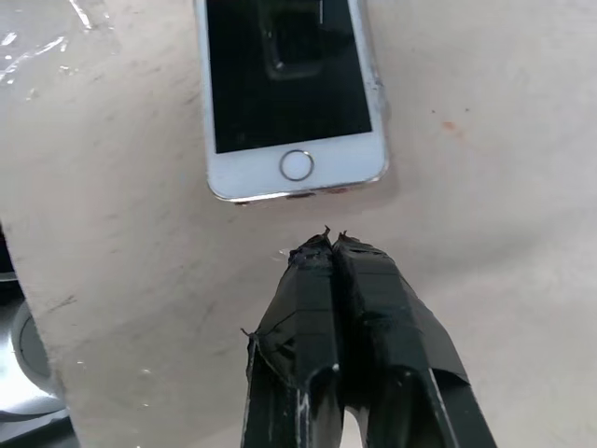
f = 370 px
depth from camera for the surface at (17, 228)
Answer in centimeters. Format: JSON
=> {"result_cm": 13.7}
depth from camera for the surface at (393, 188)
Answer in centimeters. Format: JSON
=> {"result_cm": 12.7}
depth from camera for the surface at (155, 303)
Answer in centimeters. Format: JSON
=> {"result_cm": 13.0}
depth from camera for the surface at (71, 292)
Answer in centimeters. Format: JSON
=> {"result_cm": 13.3}
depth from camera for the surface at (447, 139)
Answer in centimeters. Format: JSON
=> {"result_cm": 12.9}
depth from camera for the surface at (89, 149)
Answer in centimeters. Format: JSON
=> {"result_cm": 13.9}
